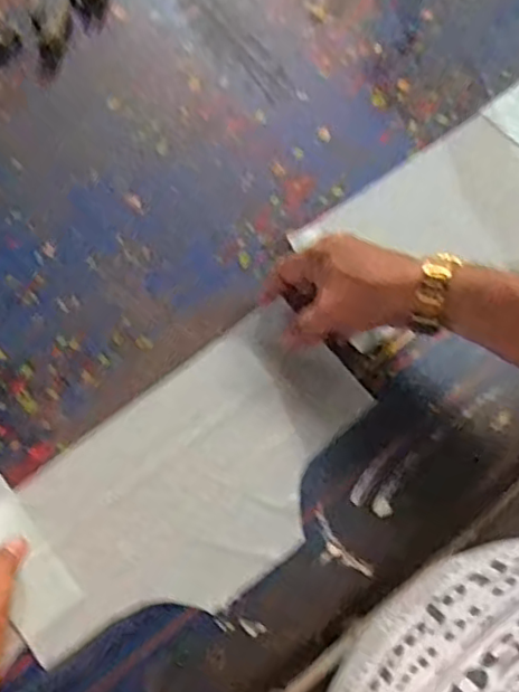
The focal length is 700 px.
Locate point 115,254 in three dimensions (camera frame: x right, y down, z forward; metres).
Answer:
(-0.130, -0.082, 0.626)

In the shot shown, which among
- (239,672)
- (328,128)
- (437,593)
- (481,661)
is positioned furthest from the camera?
(328,128)

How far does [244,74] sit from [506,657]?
2.004 ft

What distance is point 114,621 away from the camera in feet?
1.63

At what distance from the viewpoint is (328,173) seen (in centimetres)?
67.7

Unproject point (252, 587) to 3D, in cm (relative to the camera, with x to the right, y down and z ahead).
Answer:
(-0.6, 18.1, 51.4)

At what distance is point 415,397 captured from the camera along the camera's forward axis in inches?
23.03

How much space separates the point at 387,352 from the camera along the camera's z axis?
0.59 metres

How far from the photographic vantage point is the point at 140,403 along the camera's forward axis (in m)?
0.55

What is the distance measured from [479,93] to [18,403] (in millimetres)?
542

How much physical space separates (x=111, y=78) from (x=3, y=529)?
0.46 metres

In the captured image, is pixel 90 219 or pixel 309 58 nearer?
pixel 90 219

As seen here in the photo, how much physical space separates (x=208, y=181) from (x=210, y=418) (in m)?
0.24

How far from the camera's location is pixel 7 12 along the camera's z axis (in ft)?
2.45

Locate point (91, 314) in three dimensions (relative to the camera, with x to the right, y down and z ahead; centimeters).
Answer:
(-14.6, -2.7, 59.9)

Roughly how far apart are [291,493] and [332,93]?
0.41 m

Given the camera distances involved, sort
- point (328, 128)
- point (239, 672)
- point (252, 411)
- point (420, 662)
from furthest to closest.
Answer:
point (328, 128) > point (252, 411) > point (239, 672) > point (420, 662)

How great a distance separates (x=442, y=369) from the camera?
594 mm

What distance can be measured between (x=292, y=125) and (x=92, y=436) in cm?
36.5

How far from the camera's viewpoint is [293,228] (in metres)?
0.65

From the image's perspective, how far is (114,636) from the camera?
49.4 centimetres

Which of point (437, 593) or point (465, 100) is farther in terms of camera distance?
point (465, 100)
